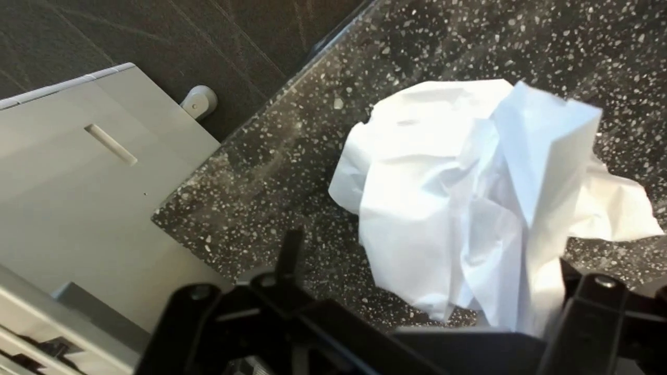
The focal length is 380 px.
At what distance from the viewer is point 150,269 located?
61.1 centimetres

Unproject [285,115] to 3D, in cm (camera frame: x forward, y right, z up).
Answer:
(19.4, -2.5, 3.8)

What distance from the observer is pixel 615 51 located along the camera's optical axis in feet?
0.58

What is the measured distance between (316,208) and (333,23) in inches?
33.97

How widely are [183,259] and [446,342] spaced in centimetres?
66.5

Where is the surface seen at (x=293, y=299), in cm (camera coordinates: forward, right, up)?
(10.5, -1.1, -3.0)

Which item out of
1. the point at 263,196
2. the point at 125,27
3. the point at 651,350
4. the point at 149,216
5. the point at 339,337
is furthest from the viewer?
the point at 125,27

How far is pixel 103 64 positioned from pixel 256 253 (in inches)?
41.29

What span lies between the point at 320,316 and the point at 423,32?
5.53 inches

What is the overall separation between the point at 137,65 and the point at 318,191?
1.02 metres

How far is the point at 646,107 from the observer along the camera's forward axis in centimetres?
19.0

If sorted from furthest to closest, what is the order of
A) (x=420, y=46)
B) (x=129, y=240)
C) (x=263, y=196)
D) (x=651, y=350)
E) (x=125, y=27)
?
(x=125, y=27) → (x=129, y=240) → (x=263, y=196) → (x=420, y=46) → (x=651, y=350)

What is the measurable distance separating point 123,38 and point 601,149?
1118mm

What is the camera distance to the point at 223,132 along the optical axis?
3.608ft

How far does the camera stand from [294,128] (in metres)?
0.20

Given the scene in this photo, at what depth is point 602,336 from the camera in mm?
86

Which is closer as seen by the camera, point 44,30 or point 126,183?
point 126,183

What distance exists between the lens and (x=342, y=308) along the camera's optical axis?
9.4 cm

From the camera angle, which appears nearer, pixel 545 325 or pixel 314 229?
pixel 545 325

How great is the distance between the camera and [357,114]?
0.19 meters

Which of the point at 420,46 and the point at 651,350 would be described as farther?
the point at 420,46

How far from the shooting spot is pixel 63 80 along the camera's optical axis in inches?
41.38

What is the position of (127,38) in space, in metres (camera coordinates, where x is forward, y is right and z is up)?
(0.996, -0.539, 0.395)
